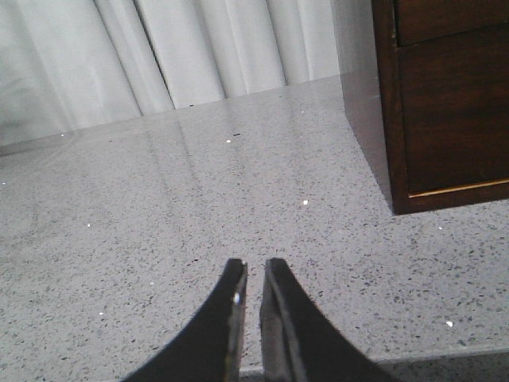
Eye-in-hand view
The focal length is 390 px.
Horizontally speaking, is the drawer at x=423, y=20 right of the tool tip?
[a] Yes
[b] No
[a]
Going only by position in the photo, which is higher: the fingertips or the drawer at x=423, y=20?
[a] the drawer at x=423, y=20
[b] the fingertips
[a]
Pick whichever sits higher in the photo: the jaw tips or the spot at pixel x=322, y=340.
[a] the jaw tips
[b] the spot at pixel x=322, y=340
[a]
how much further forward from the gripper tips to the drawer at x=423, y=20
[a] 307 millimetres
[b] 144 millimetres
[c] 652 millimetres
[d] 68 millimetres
[b]
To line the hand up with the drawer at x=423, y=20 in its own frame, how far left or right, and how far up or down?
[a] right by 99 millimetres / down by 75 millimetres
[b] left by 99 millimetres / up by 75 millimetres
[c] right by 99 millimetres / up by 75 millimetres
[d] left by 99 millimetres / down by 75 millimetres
[c]
